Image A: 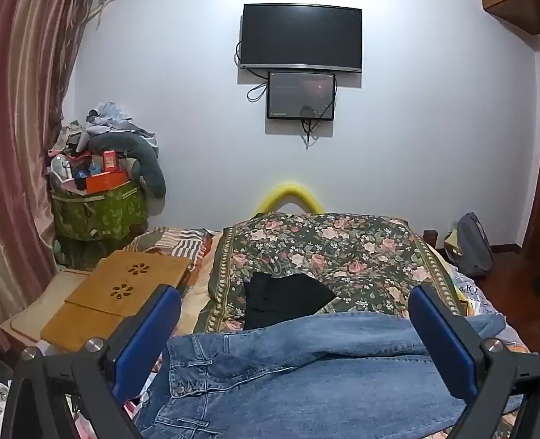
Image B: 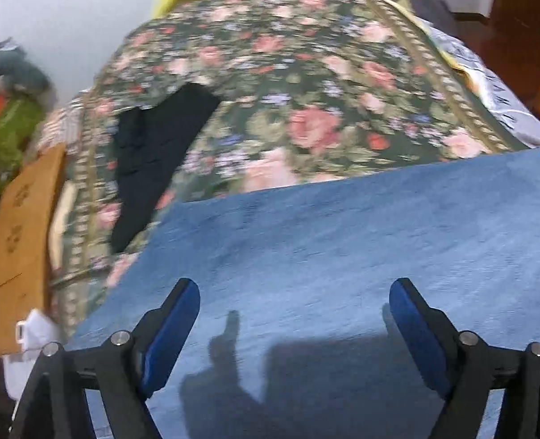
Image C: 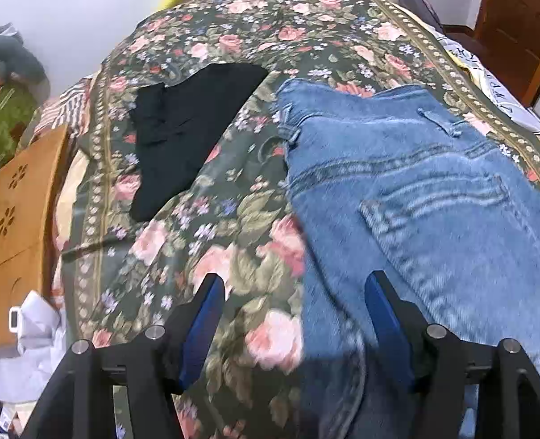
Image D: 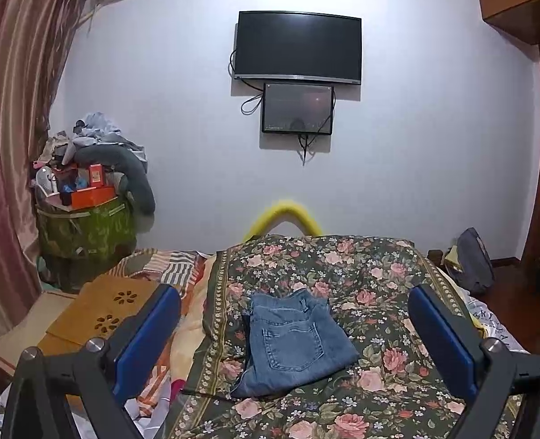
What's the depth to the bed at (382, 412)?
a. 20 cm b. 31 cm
b. 31 cm
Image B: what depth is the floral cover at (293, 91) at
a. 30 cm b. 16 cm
a. 30 cm
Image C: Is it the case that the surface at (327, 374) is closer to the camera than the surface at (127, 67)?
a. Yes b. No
a. Yes
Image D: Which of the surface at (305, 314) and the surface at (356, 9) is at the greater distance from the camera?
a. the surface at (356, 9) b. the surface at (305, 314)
a. the surface at (356, 9)
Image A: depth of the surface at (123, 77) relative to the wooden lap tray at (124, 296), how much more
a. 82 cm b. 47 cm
a. 82 cm
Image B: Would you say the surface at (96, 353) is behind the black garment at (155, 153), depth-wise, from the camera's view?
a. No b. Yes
a. No
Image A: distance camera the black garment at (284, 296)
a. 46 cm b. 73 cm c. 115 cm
b. 73 cm
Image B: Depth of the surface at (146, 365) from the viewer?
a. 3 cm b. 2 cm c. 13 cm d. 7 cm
d. 7 cm
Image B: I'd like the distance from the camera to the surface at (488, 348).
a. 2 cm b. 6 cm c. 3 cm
b. 6 cm
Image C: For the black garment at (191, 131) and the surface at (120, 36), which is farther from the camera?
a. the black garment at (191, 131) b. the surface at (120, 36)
b. the surface at (120, 36)
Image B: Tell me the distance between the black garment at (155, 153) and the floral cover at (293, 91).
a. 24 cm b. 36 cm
a. 24 cm
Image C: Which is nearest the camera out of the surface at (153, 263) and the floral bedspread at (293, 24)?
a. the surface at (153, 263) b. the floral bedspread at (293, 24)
a. the surface at (153, 263)
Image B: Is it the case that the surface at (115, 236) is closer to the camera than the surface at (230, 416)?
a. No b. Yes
a. No
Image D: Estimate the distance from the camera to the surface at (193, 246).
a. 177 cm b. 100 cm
a. 177 cm
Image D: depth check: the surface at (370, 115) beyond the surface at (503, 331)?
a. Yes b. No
a. Yes
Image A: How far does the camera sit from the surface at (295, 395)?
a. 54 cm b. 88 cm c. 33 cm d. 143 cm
c. 33 cm
